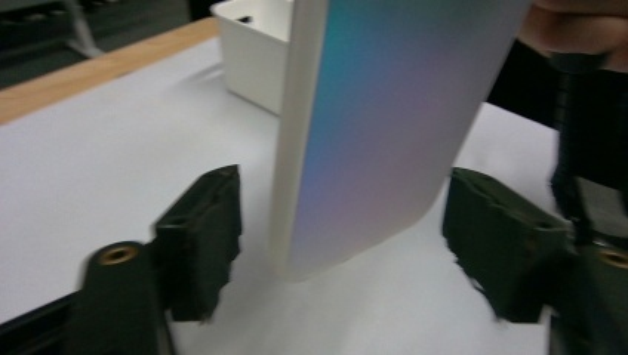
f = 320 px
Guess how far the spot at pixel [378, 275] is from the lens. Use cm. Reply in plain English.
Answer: Measured from the camera, the spot at pixel [378, 275] is 25.1 cm away.
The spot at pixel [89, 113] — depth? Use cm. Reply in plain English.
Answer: The depth of the spot at pixel [89, 113] is 34.1 cm.
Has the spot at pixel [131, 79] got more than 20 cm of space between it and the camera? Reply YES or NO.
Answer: YES
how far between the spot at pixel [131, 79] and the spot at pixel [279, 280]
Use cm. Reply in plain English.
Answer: The distance from the spot at pixel [131, 79] to the spot at pixel [279, 280] is 32.2 cm.
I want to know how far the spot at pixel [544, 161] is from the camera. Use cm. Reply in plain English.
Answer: Relative to the camera, the spot at pixel [544, 161] sits at a depth of 37.9 cm.
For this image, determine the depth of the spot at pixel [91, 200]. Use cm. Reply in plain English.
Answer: Looking through the camera, the spot at pixel [91, 200] is about 26.5 cm away.
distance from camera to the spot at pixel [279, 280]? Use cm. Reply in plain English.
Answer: The scene depth at the spot at pixel [279, 280] is 23.8 cm.
